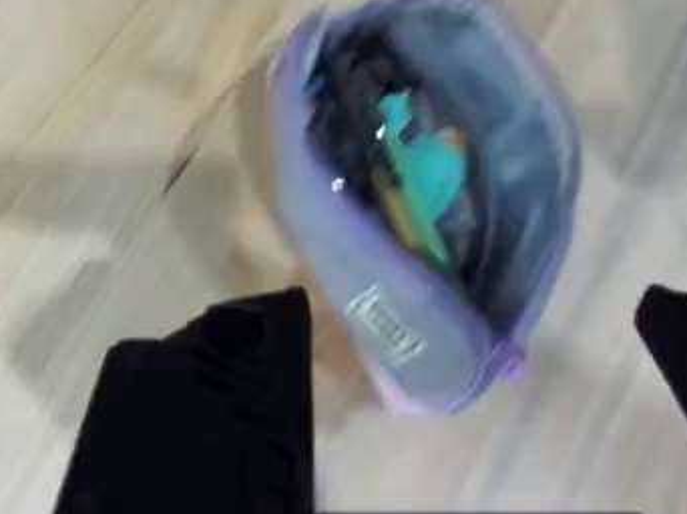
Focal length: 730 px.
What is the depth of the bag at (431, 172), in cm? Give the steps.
Actual size ≈ 18.5 cm
Edge pixels: (338, 12), (530, 342)
Apparent size = sqrt((530 - 338)^2 + (342 - 12)^2) = 382 px
Distance from the camera = focal length * actual size / apparent size = 730 * 18.5 / 382 = 35.4 cm
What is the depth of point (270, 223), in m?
0.39
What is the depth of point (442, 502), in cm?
41.1
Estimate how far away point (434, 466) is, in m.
0.41
